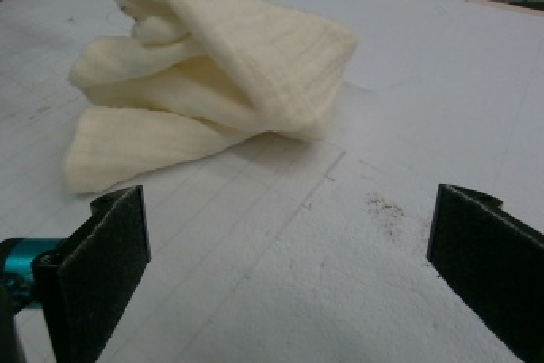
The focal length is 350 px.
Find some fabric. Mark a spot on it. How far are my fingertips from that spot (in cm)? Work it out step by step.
Where the fingertips would meet: pixel (279, 209), depth ≈ 11.2 cm
Fabric: pixel (222, 73), depth ≈ 17.5 cm
Ahead = object depth − fingertip depth = 17.5 − 11.2 = 6.3 cm
Right of the fingertips ≈ -2.4 cm
Down from the fingertips ≈ -6.5 cm
Straight-line distance = √(ahead² + right² + down²) = √(6.3² + (-2.4)² + (-6.5)²) = 9.4 cm
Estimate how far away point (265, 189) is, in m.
0.181
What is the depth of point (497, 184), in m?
0.180
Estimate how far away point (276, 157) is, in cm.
19.6
